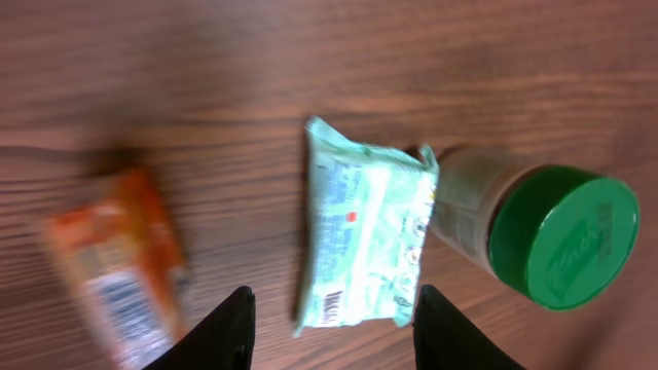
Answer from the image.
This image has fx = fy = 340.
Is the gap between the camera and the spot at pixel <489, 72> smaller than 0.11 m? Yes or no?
no

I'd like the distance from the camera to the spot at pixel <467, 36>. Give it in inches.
7.6 in

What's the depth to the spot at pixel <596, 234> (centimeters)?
15.2 cm

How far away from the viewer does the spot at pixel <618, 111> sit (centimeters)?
24.9 cm

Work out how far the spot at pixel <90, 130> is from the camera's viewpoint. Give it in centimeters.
15.1 cm

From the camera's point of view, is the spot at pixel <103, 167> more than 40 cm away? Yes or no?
no

